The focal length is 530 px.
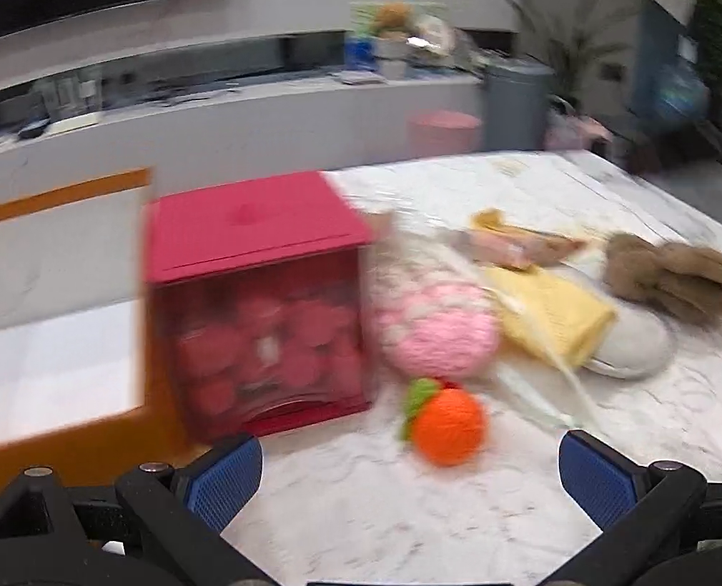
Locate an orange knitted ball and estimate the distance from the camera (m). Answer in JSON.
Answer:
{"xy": [447, 426], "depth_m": 0.279}

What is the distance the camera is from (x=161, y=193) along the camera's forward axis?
1.72 meters

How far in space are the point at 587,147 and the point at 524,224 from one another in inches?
50.47

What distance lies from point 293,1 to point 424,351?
183.3cm

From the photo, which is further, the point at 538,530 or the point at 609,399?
the point at 609,399

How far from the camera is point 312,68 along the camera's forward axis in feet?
6.37

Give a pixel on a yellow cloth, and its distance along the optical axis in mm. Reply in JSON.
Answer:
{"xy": [553, 313], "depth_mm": 353}

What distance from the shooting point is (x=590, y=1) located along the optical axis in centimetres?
208.5

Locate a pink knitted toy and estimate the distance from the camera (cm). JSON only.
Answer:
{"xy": [434, 320], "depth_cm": 33.1}

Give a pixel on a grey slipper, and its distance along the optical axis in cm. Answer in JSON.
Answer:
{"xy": [631, 344], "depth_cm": 34.5}

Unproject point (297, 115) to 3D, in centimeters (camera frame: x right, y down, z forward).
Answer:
(-22.2, -59.7, 175.1)

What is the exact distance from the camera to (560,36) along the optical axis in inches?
84.26

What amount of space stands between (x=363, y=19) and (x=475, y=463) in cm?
192.3

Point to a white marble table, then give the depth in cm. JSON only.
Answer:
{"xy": [695, 376], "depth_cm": 33.3}

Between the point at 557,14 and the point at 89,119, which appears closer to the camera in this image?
the point at 89,119

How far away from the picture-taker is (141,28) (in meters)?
1.63

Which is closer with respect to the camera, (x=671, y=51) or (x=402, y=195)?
(x=402, y=195)

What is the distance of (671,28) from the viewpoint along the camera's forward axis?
224.9 cm

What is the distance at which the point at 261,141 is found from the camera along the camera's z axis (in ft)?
5.77

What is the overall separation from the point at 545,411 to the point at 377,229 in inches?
6.42

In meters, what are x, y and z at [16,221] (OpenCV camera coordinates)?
(-0.286, -0.061, 0.377)

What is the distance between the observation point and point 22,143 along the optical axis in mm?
1487
